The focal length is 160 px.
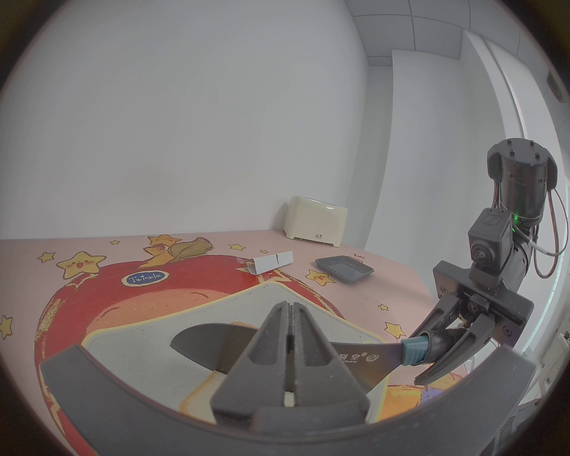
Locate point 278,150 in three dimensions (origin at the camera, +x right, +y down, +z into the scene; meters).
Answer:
(-0.033, -0.262, 0.486)

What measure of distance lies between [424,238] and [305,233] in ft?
2.39

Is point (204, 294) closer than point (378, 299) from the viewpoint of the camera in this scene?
Yes

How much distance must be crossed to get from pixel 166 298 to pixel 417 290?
1.703 ft

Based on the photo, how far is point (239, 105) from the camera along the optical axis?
0.32 m

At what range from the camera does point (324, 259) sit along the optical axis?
37.2 centimetres

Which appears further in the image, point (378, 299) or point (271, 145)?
point (271, 145)

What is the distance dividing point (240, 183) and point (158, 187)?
21.5 cm

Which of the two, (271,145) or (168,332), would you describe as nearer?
(168,332)

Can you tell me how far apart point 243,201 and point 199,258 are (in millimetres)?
241

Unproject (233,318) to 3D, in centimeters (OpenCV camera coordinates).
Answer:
(-5.8, 9.4, 14.1)

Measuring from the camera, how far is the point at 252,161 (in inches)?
16.42

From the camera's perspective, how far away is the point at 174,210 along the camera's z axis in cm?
28.6

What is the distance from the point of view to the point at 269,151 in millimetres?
456

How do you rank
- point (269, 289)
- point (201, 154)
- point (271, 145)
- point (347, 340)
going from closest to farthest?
point (347, 340) → point (269, 289) → point (201, 154) → point (271, 145)

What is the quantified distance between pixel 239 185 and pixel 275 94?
0.31 metres

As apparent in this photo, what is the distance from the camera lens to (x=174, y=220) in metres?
0.29

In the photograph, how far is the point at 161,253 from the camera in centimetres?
21.2

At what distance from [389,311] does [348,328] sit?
0.11 meters

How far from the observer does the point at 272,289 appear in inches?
8.41

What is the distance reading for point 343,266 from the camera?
0.38 metres

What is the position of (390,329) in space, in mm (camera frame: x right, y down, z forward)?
(143, 143, 169)

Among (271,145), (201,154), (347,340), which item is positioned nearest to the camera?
(347,340)
